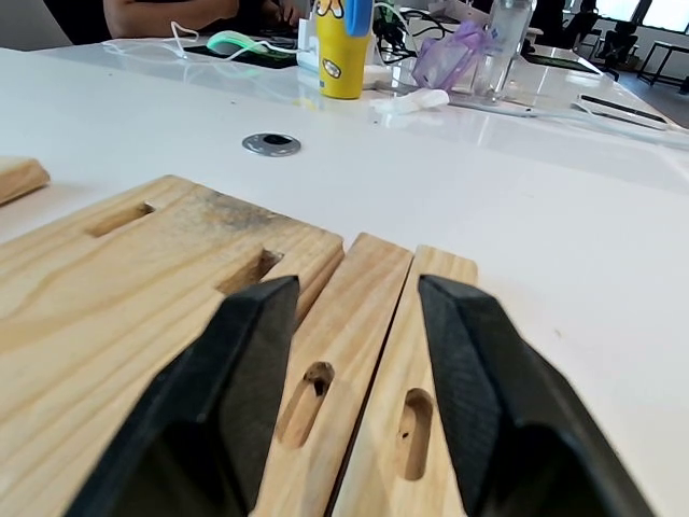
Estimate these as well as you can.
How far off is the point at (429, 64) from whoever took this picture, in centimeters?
57.4 cm
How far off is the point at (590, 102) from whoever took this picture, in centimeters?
67.1 cm
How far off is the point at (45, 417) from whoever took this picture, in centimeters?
9.5 cm
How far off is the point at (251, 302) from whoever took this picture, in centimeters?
7.7 cm
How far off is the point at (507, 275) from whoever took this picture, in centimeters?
21.1 cm
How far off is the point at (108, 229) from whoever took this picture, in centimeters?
17.3 cm
